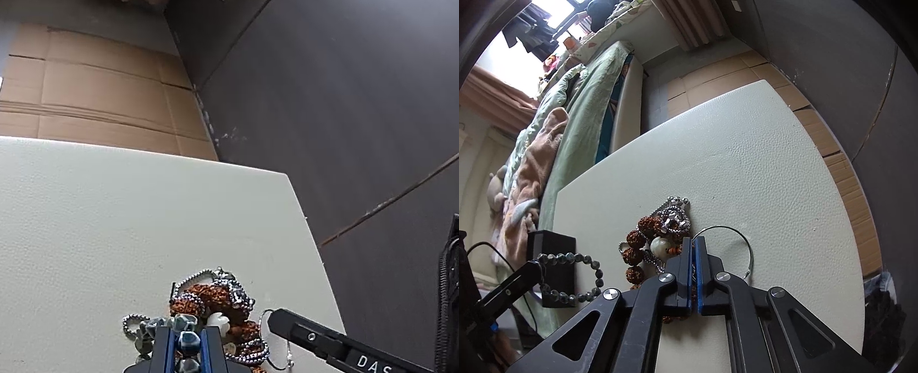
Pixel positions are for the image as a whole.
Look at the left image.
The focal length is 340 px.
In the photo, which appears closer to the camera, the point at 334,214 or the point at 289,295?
the point at 289,295

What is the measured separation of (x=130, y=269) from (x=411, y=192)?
578mm

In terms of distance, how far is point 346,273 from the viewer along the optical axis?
689mm

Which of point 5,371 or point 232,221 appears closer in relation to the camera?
point 5,371

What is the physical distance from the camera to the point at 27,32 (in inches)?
37.40

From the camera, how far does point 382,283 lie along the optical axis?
619mm

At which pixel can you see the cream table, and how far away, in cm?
[51,218], 20.3 cm

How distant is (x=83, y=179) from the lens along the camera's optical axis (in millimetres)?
237

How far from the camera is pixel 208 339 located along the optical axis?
0.106m

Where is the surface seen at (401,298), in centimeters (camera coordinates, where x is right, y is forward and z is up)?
(34.6, 58.1, -20.2)

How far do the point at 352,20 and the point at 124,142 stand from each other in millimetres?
691

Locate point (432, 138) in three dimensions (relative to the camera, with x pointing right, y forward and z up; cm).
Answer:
(39.9, 57.6, 11.1)

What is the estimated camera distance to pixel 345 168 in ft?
2.401

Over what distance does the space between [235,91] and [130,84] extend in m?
0.348

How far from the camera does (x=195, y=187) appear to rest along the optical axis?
300 mm

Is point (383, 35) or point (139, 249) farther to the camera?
point (383, 35)

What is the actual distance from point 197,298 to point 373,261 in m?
0.544

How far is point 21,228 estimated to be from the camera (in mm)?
186
